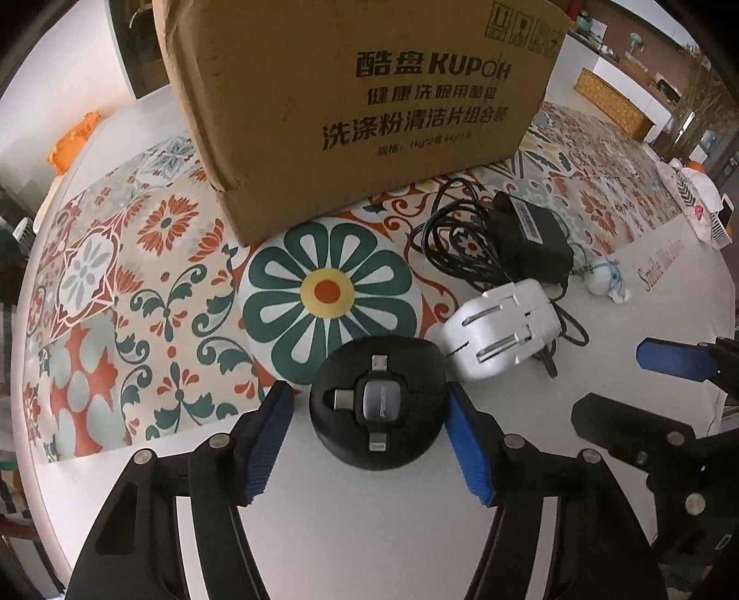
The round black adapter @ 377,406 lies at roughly 4 in from the camera.
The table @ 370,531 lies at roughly 4 in from the camera.
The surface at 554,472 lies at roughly 2 in from the camera.
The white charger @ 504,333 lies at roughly 4 in from the camera.
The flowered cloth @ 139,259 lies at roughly 6 in from the camera.
